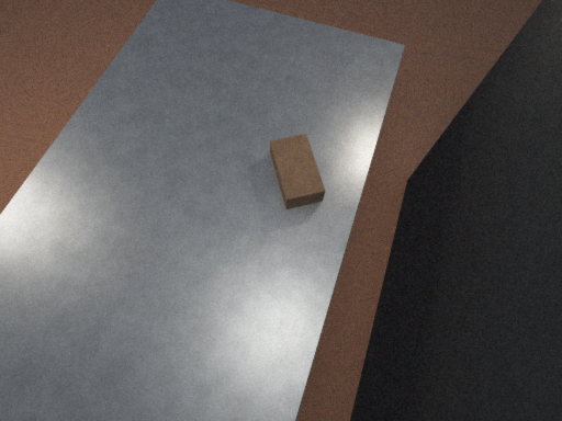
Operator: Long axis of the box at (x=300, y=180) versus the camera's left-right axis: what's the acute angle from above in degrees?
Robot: Approximately 76 deg.
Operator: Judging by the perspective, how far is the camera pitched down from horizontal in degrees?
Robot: Approximately 67 deg.
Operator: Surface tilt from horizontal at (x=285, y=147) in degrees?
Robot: Approximately 0 deg.
